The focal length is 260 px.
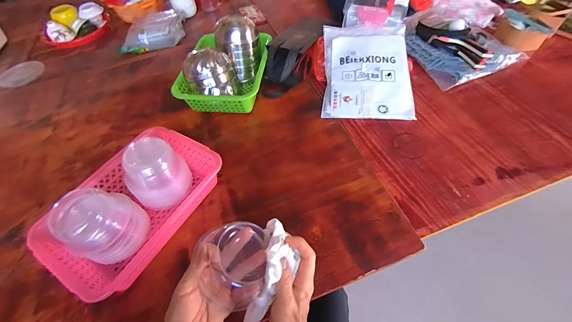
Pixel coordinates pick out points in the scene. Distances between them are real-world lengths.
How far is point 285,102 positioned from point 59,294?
2.019ft

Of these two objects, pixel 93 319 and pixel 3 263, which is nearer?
pixel 93 319

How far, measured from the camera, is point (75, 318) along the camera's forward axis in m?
0.44

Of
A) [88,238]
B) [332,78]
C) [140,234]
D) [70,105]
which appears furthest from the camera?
[70,105]

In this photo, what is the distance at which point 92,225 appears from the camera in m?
0.42

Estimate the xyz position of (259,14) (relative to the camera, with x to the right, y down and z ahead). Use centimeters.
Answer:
(-10.4, -56.9, 102.8)

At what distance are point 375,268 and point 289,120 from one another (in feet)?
1.28

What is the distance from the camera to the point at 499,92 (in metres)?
0.70

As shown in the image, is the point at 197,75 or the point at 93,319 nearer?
the point at 93,319

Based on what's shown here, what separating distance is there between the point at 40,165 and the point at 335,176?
0.72m

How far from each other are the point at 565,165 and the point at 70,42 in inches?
63.07

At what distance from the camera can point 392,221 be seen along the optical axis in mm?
500

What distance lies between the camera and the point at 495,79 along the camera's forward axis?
0.73 m

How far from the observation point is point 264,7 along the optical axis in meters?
1.08

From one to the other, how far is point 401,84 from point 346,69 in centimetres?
14.6

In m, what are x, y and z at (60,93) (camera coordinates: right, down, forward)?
(-0.702, -0.210, 0.823)

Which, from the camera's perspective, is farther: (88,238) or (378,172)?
(378,172)

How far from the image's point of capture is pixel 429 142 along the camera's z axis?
0.60 metres

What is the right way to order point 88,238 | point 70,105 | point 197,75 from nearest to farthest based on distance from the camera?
point 88,238 → point 197,75 → point 70,105

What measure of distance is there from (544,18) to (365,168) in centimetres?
78.6

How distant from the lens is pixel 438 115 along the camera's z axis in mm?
657

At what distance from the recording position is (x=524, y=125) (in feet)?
2.01

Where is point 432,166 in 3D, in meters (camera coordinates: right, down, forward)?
(0.316, 0.011, 0.570)
